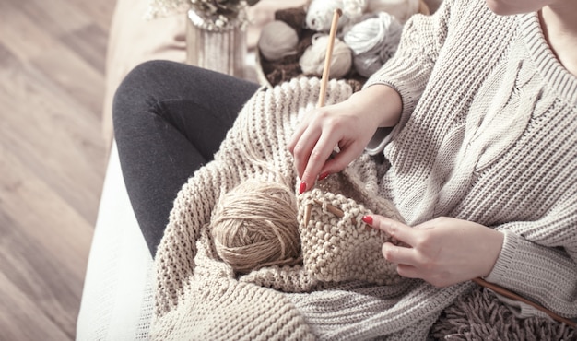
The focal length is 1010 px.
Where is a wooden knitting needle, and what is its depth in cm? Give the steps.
Position in the image: (324, 84)
Edges: (304, 224), (337, 8)
Apparent span = sqrt((337 - 304)**2 + (224 - 8)**2) = 219 px
Real span ~ 26.6 cm
Depth = focal length * real span / apparent span = 1010 * 26.6 / 219 = 122.7 cm
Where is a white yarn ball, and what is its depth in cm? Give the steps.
Position in the image: (373, 41)
Edges: (356, 69), (391, 15)
Apparent span = sqrt((391 - 356)**2 + (69 - 15)**2) = 64 px
Real span ~ 10.7 cm
Depth = focal length * real span / apparent span = 1010 * 10.7 / 64 = 168.9 cm
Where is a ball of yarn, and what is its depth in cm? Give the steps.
Position in the image: (256, 227)
Edges: (228, 263), (287, 187)
Apparent span = sqrt((287 - 228)**2 + (263 - 187)**2) = 96 px
Real span ~ 11.4 cm
Depth = focal length * real span / apparent span = 1010 * 11.4 / 96 = 119.9 cm
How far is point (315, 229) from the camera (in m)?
1.143
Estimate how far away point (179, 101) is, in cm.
139.2
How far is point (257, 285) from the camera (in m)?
1.183
